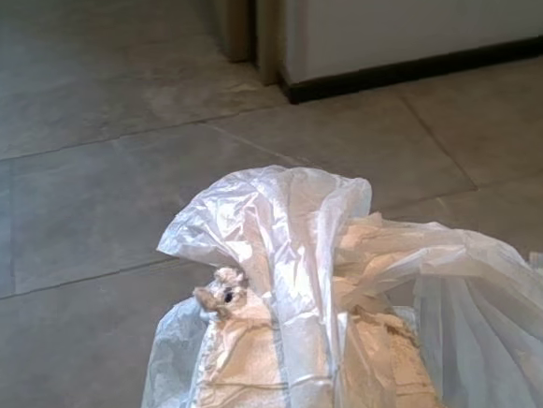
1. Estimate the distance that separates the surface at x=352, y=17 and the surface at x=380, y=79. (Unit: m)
approx. 0.17 metres
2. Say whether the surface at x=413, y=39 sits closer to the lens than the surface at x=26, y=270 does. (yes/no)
no
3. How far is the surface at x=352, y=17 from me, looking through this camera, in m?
approx. 1.29 metres
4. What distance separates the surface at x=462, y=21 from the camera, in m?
approx. 1.38 metres
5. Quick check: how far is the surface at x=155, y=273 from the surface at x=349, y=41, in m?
approx. 0.66 metres
